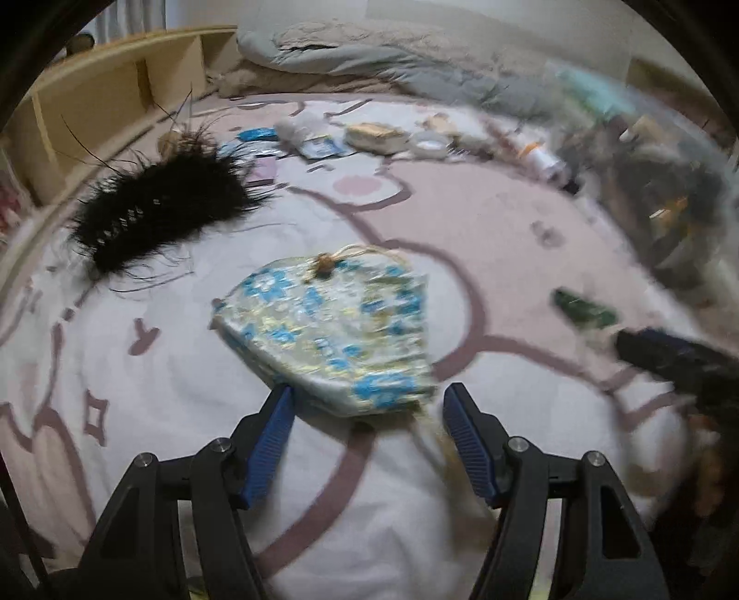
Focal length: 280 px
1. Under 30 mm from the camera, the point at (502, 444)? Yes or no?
no
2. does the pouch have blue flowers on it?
Yes, blue flowers
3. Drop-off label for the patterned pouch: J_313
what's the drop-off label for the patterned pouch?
The drop-off label for the patterned pouch is J_313.
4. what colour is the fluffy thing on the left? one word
Black
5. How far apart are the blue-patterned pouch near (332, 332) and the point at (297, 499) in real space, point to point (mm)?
73
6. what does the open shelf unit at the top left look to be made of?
Light-coloured wood
